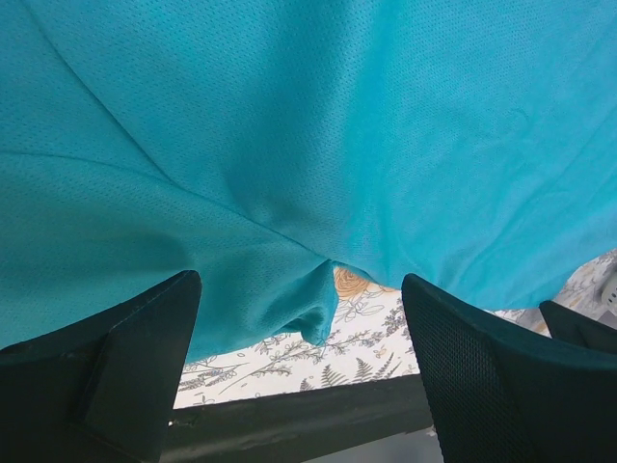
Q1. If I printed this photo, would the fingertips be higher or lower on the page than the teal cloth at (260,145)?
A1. In the photo, the fingertips appear lower than the teal cloth at (260,145).

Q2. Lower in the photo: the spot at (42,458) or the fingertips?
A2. The spot at (42,458) is lower in the photo.

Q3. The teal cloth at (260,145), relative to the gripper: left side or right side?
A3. It's left for the teal cloth.

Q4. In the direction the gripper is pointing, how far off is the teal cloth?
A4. Estimated 3.6cm.

